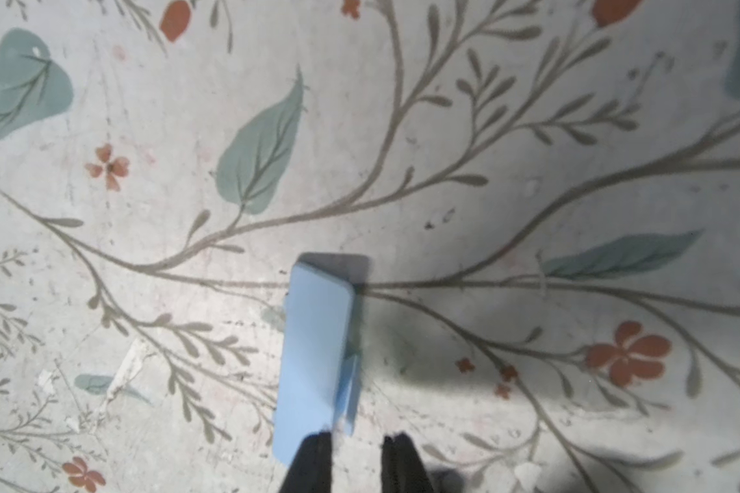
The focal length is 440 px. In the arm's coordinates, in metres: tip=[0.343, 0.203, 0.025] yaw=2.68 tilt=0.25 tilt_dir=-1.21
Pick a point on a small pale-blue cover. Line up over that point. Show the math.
Small pale-blue cover: pixel (316, 360)
Going straight down, the gripper lands at: (376, 395)
Error right in the image ≈ -0.015 m
Error up in the image ≈ 0.009 m
Image right, in the arm's axes = (cos(yaw), sin(yaw)) = (cos(2.68), sin(2.68)) = (-0.895, 0.445)
Image up, in the arm's axes = (-sin(yaw), cos(yaw)) = (-0.445, -0.895)
Move = error right * image right + error up * image up = -0.015 * (-0.895, 0.445) + 0.009 * (-0.445, -0.895) = (0.009, -0.015) m
Goal = tip + move = (0.343, 0.203) + (0.009, -0.015) = (0.352, 0.188) m
Distance to move = sqrt(0.009^2 + (-0.015)^2) = 0.017 m
Lined up before moving (within 0.02 m)? 0.017 < 0.02, so yes
